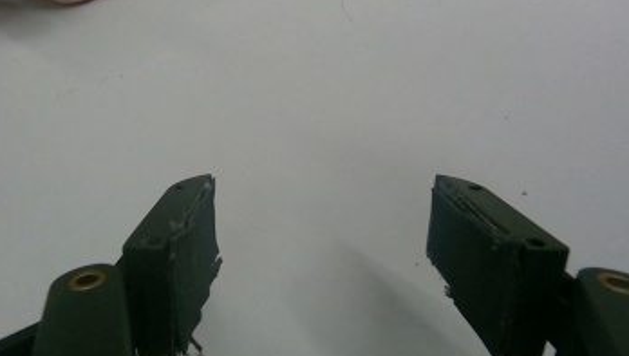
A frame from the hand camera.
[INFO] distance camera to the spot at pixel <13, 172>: 16.9 cm
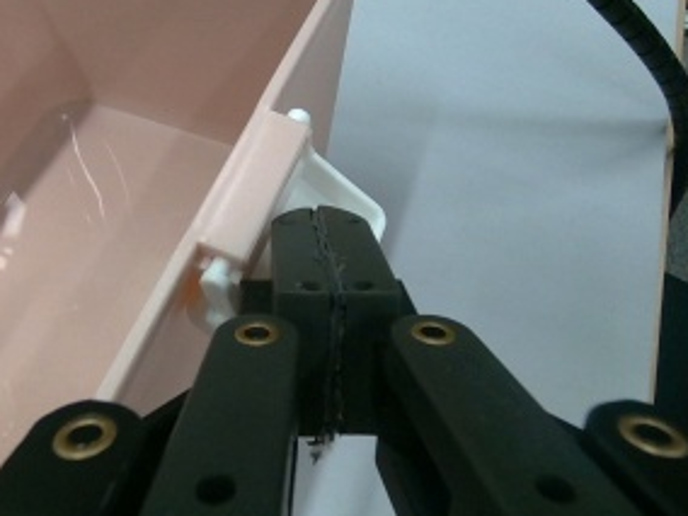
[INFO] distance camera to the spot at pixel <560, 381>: 22.1 cm
